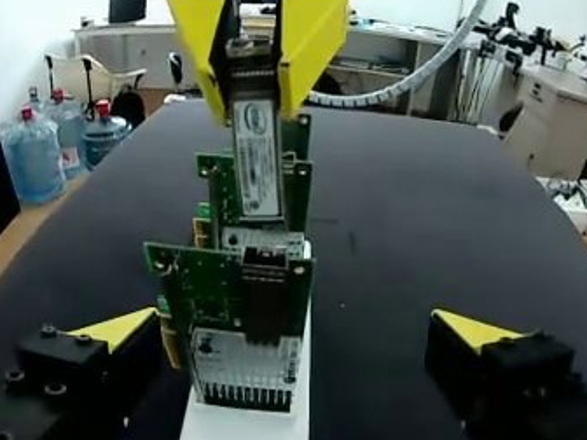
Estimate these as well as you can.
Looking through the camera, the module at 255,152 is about 11.8 centimeters away.
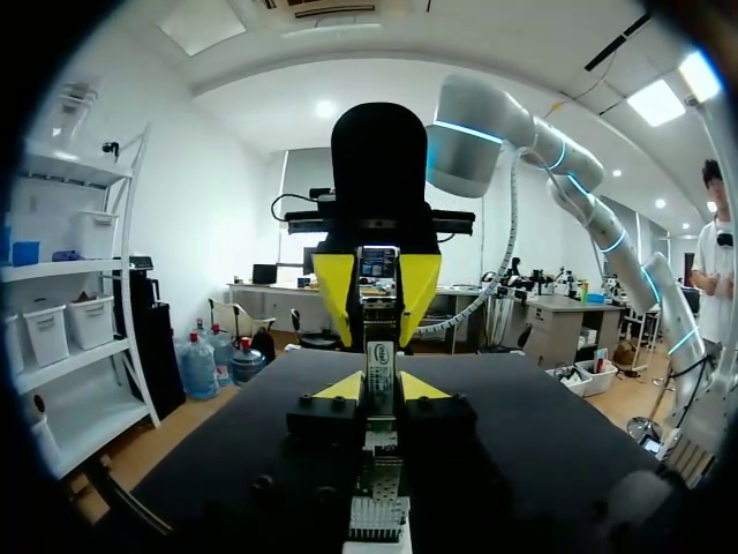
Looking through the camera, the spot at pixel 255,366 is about 135.6 centimeters away.
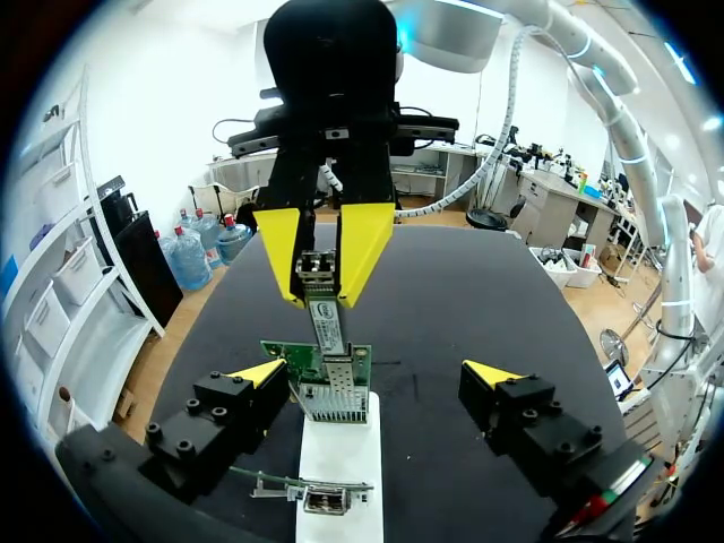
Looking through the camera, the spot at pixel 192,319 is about 120.9 centimeters away.
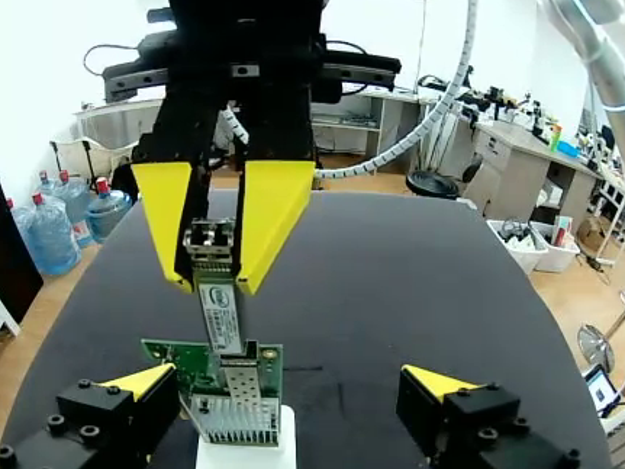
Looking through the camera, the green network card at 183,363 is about 12.7 centimeters away.
